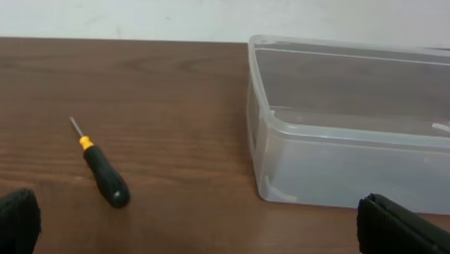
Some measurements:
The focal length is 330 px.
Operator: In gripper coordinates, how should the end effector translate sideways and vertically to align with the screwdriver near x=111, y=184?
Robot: Left 8 cm; down 13 cm
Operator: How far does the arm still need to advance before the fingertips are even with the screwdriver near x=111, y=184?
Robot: Approx. 16 cm
